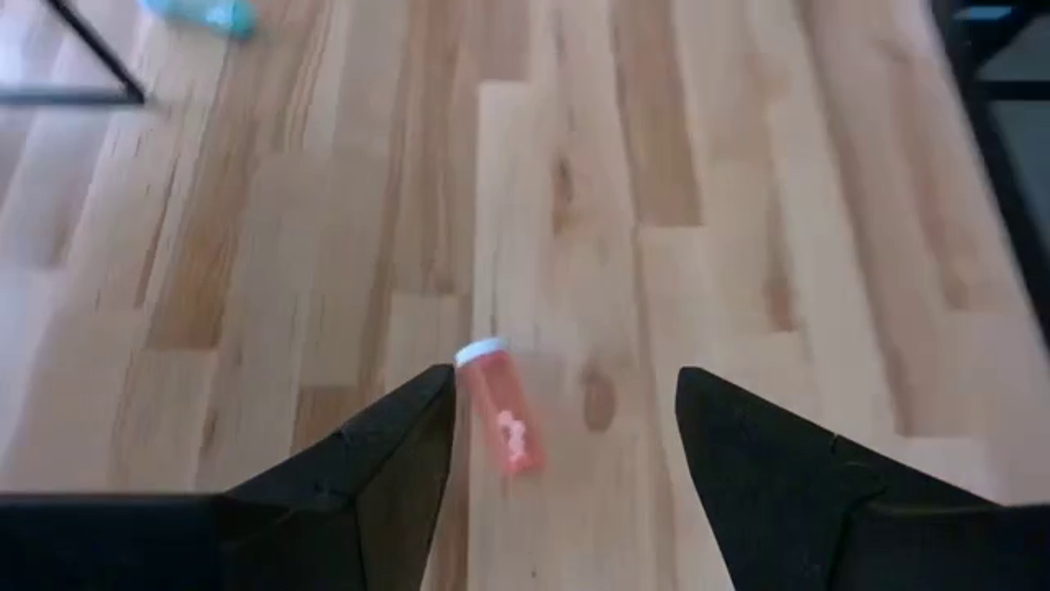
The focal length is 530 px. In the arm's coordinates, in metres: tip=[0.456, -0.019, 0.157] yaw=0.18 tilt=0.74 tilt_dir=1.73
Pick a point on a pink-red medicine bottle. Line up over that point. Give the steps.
Pink-red medicine bottle: at (486, 371)
Spot straight below the gripper: (543, 465)
Gap right in the picture ≈ -0.029 m
Gap up in the picture ≈ 0.044 m
Picture right, in the arm's axes = (cos(yaw), sin(yaw)) = (cos(0.18), sin(0.18)) = (0.984, 0.179)
Picture up, in the arm's axes = (-sin(yaw), cos(yaw)) = (-0.179, 0.984)
Move = gap right × picture right + gap up × picture up = -0.029 × (0.984, 0.179) + 0.044 × (-0.179, 0.984) = (-0.036, 0.038) m
Target = tip + move = (0.456, -0.019) + (-0.036, 0.038) = (0.420, 0.019) m
Length of the move = √((-0.036)² + 0.038²) = 0.052 m
Lined up already (within 0.02 m)? 0.052 ≥ 0.02, so no
